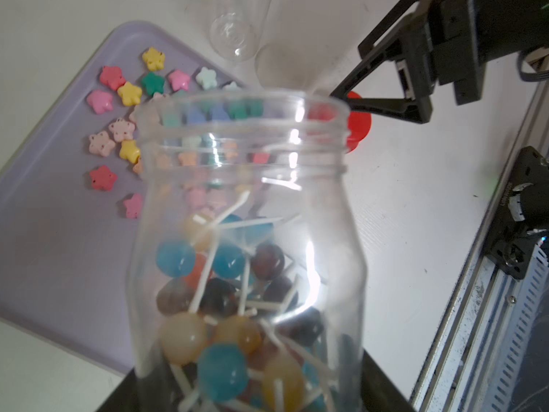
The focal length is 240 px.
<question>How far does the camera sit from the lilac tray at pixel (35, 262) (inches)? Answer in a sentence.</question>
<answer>I'd say 8.8 in.</answer>
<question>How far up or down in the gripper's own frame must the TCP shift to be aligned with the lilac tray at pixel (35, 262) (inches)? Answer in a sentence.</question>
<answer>You'd move 2.0 in down.</answer>
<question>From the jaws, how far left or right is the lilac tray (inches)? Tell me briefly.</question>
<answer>Close to 8.1 in left.</answer>
